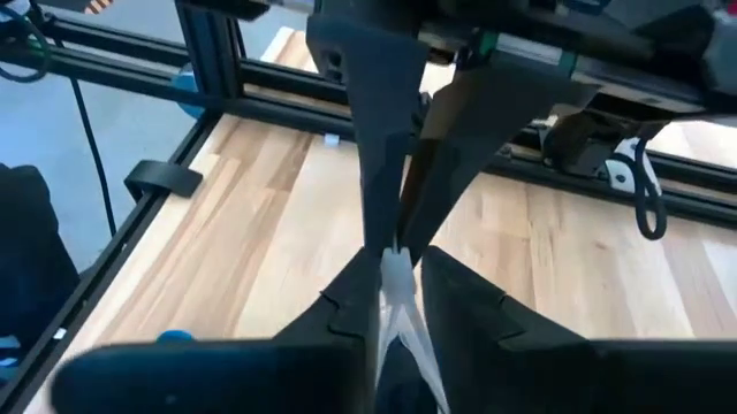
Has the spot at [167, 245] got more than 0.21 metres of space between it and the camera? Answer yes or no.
yes
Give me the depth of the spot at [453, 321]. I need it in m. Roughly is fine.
0.08
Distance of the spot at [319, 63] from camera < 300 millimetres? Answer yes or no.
yes
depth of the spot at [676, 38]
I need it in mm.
97
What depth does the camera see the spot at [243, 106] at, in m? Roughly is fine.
0.38
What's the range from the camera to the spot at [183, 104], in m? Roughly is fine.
0.38
